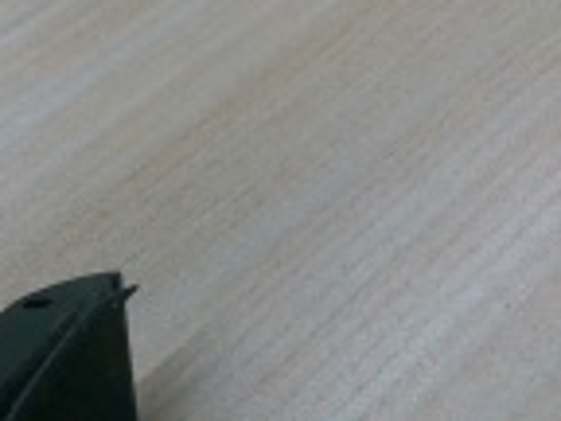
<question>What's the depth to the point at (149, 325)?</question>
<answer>11.4 centimeters</answer>
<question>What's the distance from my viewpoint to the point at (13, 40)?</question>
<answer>14.4 centimeters</answer>
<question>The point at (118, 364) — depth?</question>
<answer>8.6 centimeters</answer>
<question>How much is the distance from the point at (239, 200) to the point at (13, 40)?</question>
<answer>4.9 centimeters</answer>
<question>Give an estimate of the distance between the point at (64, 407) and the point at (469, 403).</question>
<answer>5.1 centimeters</answer>
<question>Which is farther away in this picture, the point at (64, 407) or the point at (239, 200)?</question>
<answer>the point at (239, 200)</answer>
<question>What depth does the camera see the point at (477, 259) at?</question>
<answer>11.4 centimeters</answer>
